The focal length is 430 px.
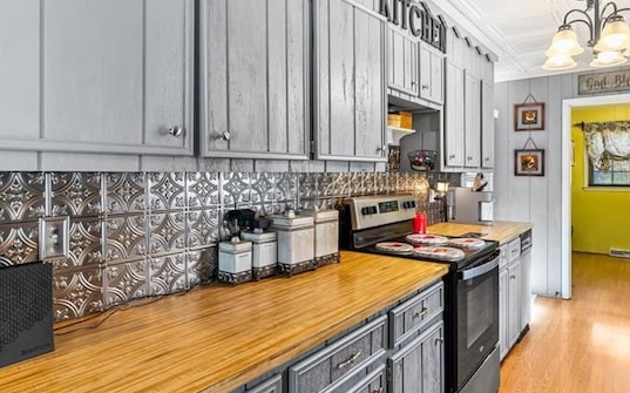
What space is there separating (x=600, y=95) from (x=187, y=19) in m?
4.66

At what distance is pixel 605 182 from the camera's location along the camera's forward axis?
6885 millimetres

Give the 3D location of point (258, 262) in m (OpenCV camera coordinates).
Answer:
(-0.23, 0.27, 1.74)

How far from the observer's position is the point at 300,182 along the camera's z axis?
222 centimetres

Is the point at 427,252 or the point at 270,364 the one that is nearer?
the point at 270,364

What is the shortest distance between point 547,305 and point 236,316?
13.7 feet

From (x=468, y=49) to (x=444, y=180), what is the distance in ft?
3.62

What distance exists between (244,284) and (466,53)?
2719 millimetres

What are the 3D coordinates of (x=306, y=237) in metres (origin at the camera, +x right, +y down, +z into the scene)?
(-0.04, 0.18, 1.86)

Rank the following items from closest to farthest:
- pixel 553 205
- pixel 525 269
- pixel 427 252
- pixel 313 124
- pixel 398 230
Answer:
pixel 313 124 → pixel 427 252 → pixel 398 230 → pixel 525 269 → pixel 553 205

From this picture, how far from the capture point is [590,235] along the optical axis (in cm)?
710

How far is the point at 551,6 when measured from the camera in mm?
2946

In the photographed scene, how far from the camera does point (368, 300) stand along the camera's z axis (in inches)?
59.4

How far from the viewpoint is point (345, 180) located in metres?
2.57

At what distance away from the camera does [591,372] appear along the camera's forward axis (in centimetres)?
297

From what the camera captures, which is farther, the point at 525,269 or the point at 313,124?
the point at 525,269

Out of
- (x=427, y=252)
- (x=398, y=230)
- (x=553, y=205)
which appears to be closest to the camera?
(x=427, y=252)

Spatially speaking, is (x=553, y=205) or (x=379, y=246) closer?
(x=379, y=246)

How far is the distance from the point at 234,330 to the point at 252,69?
2.86 feet

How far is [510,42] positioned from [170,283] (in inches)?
140

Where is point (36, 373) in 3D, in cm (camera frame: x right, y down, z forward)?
(-63, 40, 98)

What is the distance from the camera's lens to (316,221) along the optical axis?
1930mm

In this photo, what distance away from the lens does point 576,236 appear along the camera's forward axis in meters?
7.25
